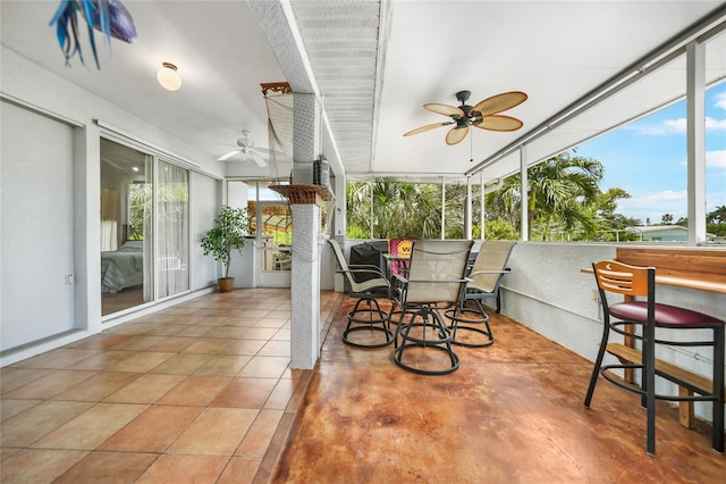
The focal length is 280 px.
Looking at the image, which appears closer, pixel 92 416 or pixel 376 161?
pixel 92 416

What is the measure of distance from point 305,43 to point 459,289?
7.09 ft

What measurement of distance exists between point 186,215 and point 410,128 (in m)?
3.87

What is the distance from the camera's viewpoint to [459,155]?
4.79 metres

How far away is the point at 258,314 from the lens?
381 cm

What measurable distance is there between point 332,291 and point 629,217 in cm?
436

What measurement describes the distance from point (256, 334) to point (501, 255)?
9.02 feet

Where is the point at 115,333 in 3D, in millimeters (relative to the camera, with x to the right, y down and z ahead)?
(-2636, 971, 3025)

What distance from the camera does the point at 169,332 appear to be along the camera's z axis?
121 inches

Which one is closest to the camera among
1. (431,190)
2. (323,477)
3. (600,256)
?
(323,477)

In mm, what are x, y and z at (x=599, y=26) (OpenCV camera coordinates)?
(1573, -1430, 1892)

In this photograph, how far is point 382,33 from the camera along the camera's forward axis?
183 cm

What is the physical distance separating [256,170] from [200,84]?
2886 millimetres

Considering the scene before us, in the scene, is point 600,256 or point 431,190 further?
point 431,190

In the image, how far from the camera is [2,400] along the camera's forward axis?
178cm

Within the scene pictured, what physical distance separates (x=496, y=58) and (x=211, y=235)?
16.3ft

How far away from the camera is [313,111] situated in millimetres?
2268

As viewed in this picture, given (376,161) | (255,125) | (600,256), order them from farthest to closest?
(376,161)
(255,125)
(600,256)

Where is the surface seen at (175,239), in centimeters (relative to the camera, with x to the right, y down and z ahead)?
(-296, -4, 449)

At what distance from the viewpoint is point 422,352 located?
2613 mm

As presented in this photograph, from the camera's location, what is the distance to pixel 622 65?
2.29 m

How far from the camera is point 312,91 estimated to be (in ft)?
7.28
